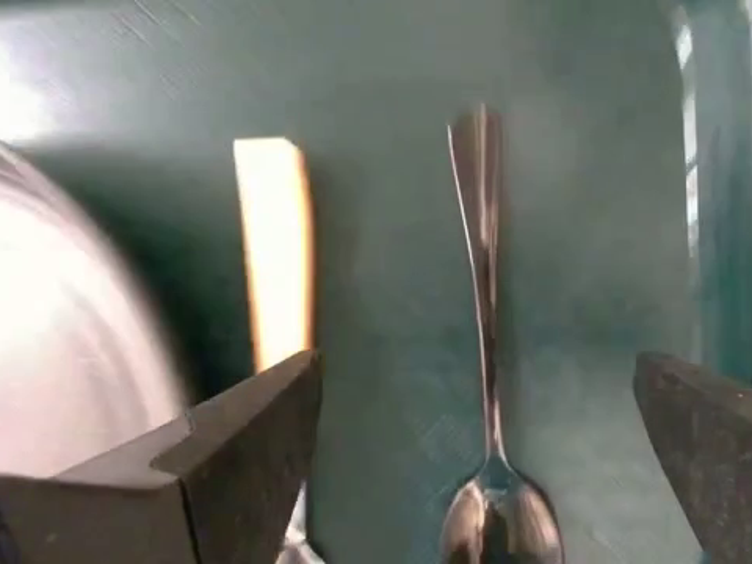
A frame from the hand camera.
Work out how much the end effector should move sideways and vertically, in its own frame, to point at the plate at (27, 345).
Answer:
16 centimeters to the left; 3 centimeters down.
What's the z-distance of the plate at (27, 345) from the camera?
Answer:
18 centimeters.
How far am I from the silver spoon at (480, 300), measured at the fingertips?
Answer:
5 centimeters.
